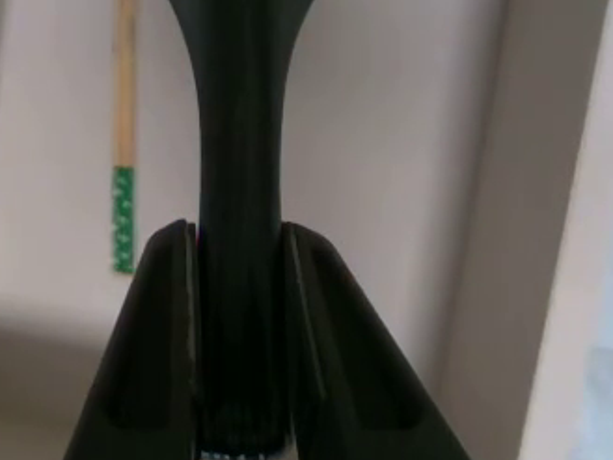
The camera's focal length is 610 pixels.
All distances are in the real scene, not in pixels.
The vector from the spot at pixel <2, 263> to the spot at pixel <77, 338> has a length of 7.4 centimeters.
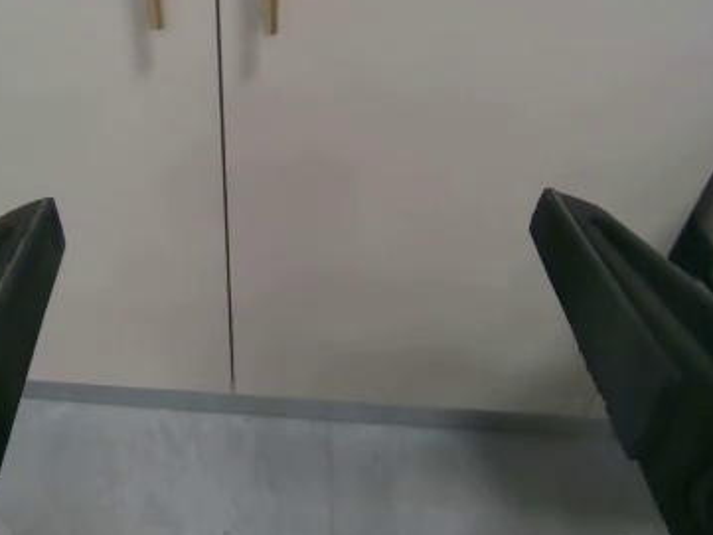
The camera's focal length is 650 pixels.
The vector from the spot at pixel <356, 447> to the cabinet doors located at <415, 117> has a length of 46.6 centimeters.
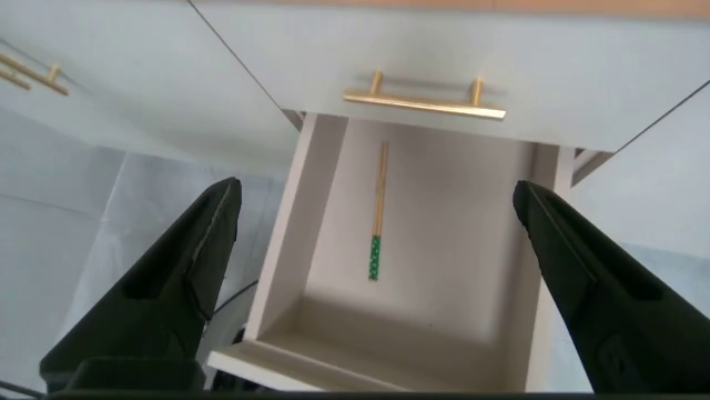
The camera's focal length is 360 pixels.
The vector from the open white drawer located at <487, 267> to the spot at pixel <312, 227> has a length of 27.5 centimeters.
